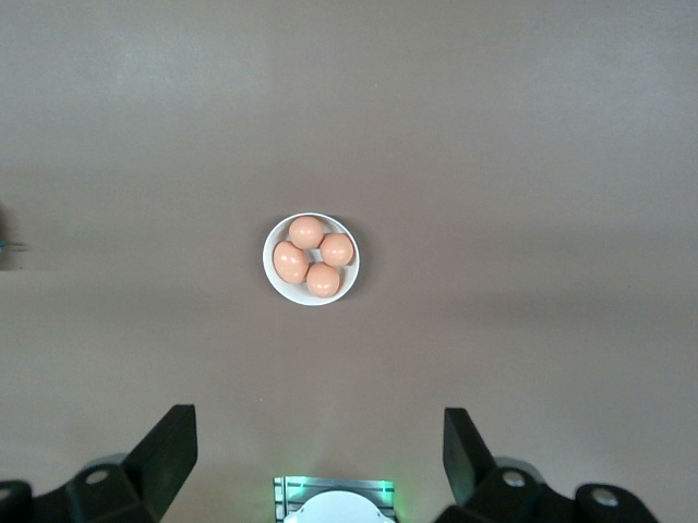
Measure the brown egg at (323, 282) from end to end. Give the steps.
Real size ≈ 4.4 cm
Opposite edges: (323, 263), (323, 298)
Apparent size = 298 − 263 = 35 px
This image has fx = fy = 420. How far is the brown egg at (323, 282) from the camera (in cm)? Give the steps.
Depth = focal length × real size / apparent size = 420 × 4.4 / 35 = 52.8 cm
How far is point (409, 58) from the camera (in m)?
0.490
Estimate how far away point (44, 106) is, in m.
0.526
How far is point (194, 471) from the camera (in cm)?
69.0
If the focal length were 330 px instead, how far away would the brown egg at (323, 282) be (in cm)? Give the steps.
Depth = focal length × real size / apparent size = 330 × 4.4 / 35 = 41.5 cm
